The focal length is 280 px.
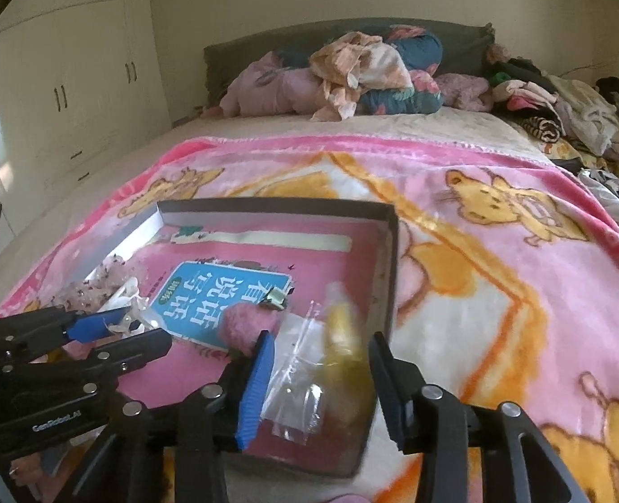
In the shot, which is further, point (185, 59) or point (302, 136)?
point (185, 59)

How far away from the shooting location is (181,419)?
0.197 feet

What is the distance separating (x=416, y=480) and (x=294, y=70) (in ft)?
4.289

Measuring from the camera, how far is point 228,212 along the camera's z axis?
1.001ft

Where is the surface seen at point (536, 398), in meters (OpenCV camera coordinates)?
(0.137, 0.086, 0.105)

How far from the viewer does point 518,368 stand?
4.96 inches

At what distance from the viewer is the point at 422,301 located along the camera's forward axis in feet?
0.631

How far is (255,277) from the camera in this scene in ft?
0.760

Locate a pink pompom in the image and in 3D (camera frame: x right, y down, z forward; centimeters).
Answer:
(246, 330), at (-3.8, 4.6, 15.4)

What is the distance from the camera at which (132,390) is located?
148 millimetres

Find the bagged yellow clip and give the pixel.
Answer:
[342,330]

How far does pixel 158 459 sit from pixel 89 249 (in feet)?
1.363

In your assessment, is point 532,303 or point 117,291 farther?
point 117,291

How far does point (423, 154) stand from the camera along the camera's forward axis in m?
0.466

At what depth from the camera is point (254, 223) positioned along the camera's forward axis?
0.298 metres

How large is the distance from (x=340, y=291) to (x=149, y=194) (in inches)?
18.25

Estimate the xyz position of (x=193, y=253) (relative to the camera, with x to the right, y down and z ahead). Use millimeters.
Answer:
(-124, 1, 277)

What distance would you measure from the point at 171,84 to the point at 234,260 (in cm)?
287.1

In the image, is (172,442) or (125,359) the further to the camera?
(125,359)
